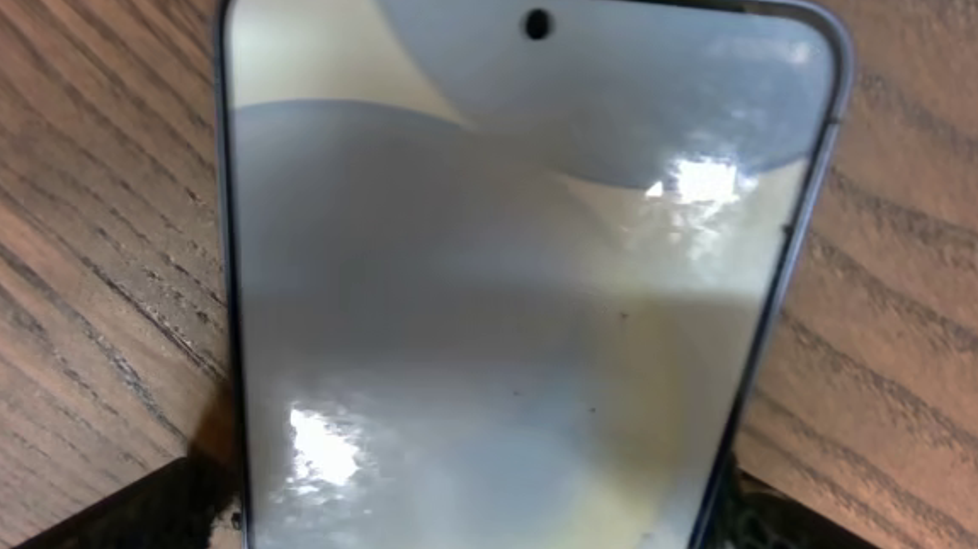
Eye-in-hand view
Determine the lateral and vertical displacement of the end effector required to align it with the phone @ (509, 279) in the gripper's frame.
0.8 centimetres right, 3.7 centimetres up
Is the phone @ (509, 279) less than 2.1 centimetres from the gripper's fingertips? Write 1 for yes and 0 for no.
0
